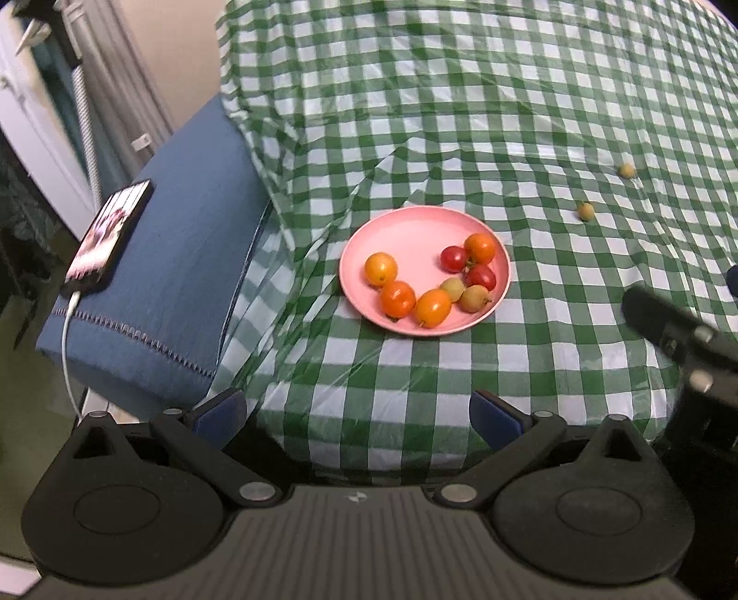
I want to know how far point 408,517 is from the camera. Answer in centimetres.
5.2 cm.
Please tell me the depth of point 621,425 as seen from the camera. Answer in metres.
0.073 m.
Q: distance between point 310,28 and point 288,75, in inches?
4.6 in.
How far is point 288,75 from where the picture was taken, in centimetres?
51.5 cm.
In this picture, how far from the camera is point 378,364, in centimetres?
34.6 cm.
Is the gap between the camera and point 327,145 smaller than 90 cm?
Yes.
